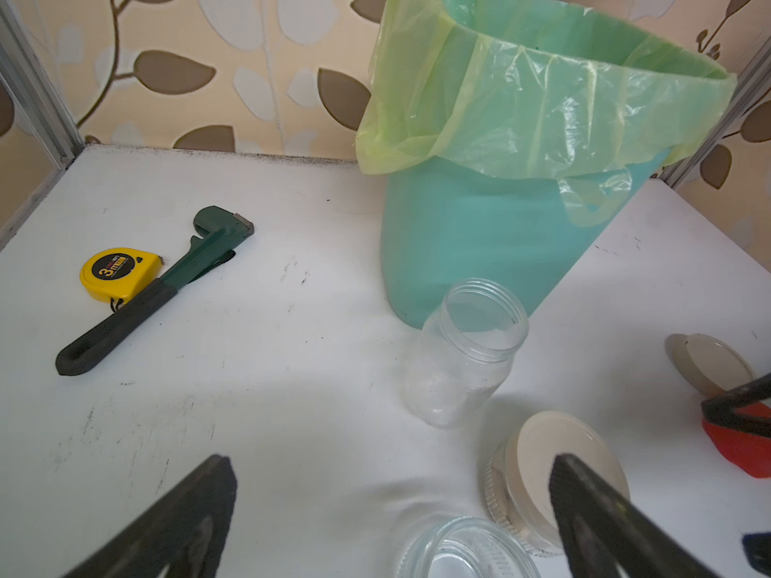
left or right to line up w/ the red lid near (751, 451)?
right
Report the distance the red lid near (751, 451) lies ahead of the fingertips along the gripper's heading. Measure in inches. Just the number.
5.8
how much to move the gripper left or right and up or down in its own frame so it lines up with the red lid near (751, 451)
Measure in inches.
13.6 to the right, 7.2 down
